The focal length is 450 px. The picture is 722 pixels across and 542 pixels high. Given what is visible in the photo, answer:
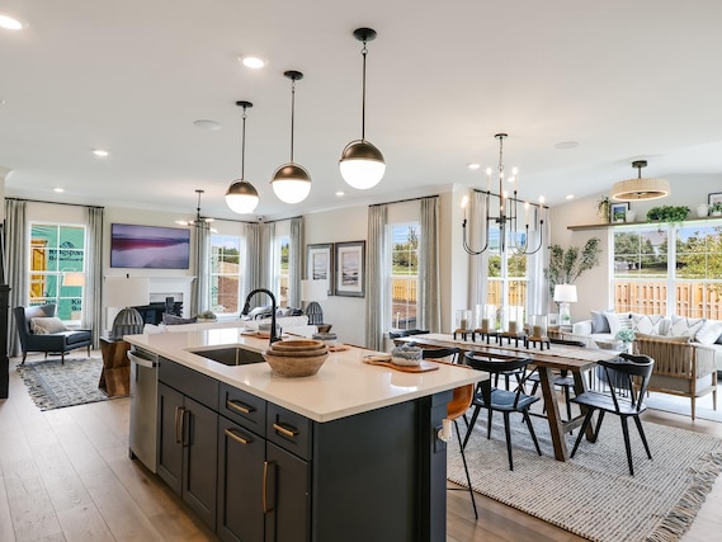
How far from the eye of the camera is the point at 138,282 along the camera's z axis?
4.87 metres

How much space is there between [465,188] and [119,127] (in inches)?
175

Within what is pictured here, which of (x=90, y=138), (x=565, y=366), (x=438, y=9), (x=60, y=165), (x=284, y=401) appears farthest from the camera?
(x=60, y=165)

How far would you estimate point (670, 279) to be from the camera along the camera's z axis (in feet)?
24.4

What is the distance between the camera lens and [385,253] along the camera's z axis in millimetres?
7468

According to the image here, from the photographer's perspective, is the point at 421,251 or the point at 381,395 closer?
the point at 381,395

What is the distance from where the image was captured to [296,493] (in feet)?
5.74

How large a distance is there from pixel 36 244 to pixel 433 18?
8238 millimetres

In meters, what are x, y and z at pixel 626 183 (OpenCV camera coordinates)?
(3.23, -1.07, 5.41)

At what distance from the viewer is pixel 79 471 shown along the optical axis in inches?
127

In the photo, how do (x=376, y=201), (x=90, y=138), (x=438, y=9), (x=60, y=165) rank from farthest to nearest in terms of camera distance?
1. (x=376, y=201)
2. (x=60, y=165)
3. (x=90, y=138)
4. (x=438, y=9)

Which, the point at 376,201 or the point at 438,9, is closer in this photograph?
the point at 438,9

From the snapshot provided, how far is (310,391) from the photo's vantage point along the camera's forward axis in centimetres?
190

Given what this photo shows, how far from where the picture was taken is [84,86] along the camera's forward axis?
3.39 metres

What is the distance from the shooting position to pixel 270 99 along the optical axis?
355 cm

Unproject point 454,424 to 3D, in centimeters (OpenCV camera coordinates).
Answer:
(77, 125, 367)

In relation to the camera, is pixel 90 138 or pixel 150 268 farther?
pixel 150 268

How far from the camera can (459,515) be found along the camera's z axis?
266 centimetres

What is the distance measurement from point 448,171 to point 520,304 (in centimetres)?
345

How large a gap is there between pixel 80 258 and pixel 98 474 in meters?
6.34

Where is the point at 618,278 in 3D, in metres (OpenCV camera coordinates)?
(4.67, 0.14, 8.06)

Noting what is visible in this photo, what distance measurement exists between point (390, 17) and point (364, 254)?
564 centimetres

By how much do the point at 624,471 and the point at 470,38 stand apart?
3.13 meters
